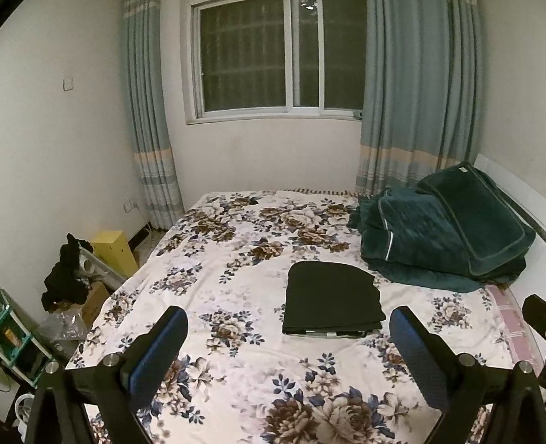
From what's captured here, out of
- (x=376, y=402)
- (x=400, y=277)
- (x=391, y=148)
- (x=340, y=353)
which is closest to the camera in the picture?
(x=376, y=402)

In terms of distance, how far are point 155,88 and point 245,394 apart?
6.555 ft

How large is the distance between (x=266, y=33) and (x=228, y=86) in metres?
0.519

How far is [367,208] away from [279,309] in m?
0.683

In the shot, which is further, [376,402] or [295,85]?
[295,85]

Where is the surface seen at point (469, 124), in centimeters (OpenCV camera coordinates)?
(133.5, -70.5, 118.2)

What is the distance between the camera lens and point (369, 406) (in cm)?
49.1

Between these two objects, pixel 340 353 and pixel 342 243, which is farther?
pixel 342 243

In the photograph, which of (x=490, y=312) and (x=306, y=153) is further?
(x=306, y=153)

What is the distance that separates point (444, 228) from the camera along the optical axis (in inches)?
34.23

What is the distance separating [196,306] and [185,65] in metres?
1.747

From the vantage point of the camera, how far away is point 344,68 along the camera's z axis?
4.727ft

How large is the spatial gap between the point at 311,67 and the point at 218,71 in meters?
0.730

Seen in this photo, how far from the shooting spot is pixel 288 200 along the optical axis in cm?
148.3

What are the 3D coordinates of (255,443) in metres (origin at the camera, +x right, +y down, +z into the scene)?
(-0.058, 0.554, 0.425)

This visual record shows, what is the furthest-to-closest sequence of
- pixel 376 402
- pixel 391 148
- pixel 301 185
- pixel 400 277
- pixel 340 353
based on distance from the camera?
pixel 301 185 > pixel 391 148 > pixel 400 277 > pixel 340 353 > pixel 376 402

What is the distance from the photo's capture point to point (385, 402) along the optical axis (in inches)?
19.29

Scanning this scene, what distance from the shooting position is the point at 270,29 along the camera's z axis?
140.5cm

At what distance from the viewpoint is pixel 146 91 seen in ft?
5.020

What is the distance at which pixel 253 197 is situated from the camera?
5.137 ft

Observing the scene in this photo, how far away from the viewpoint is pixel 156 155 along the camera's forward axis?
70.73 inches

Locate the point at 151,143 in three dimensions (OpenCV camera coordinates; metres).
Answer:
(-0.991, -0.642, 1.742)

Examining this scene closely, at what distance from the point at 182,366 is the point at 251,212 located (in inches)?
36.93
